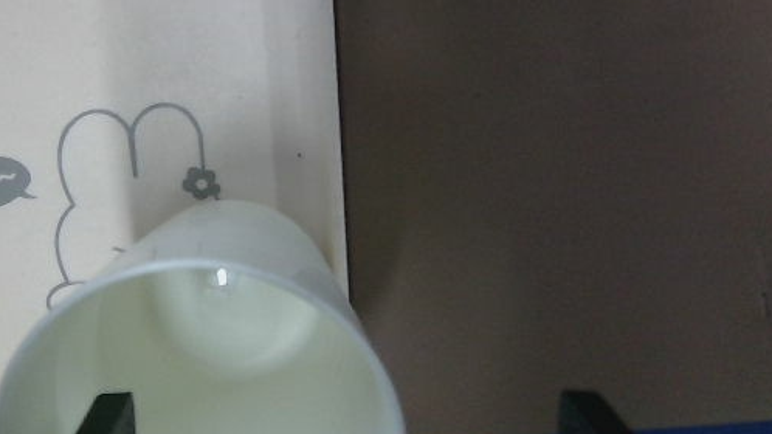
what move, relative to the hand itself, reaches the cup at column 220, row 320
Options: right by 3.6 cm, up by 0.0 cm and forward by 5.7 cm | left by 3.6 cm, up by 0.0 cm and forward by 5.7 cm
left by 3.6 cm, up by 0.0 cm and forward by 5.7 cm
